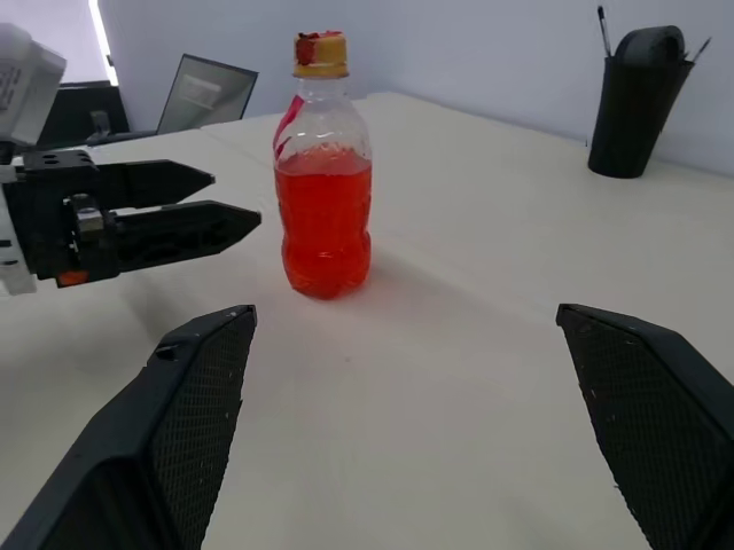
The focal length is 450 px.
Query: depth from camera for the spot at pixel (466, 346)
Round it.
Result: Roughly 27 cm.
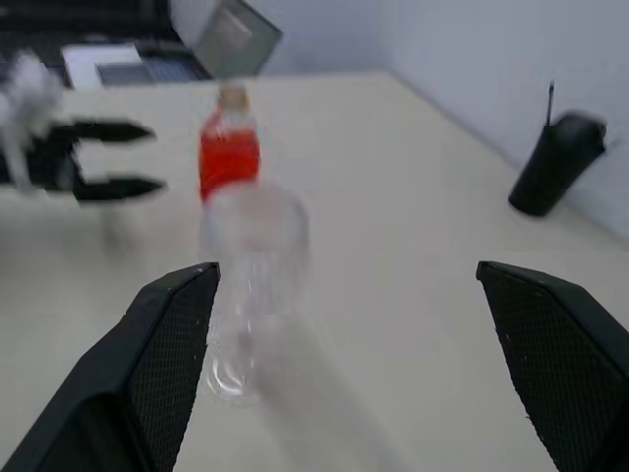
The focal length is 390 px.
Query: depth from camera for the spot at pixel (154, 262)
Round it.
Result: Roughly 39 cm.
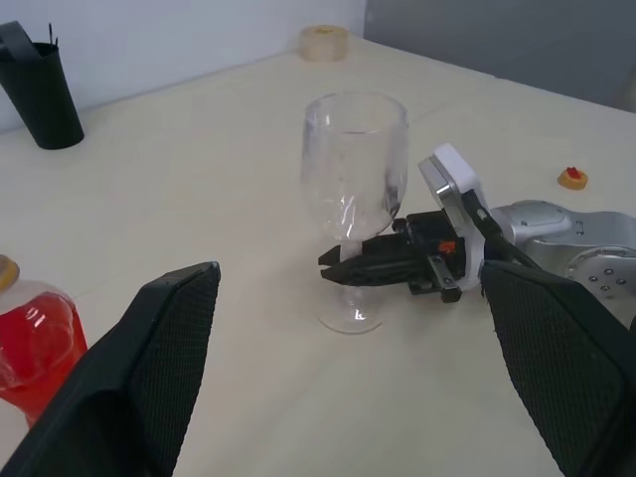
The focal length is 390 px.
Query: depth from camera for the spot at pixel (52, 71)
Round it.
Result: Roughly 48 cm.
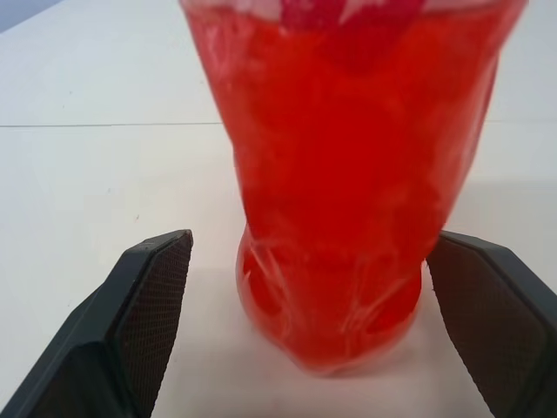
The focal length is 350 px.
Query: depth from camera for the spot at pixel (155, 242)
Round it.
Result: Roughly 8 cm.
